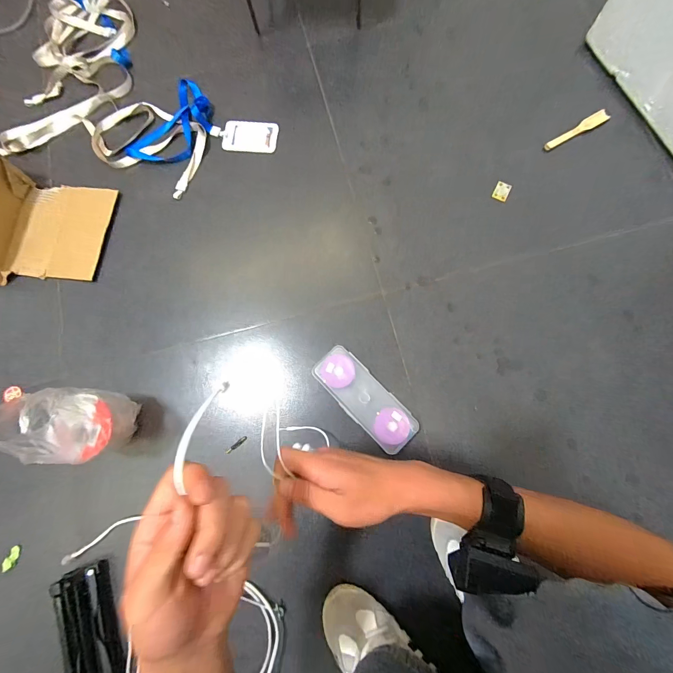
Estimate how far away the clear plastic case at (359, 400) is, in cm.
54.7
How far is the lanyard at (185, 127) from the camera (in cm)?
65.6
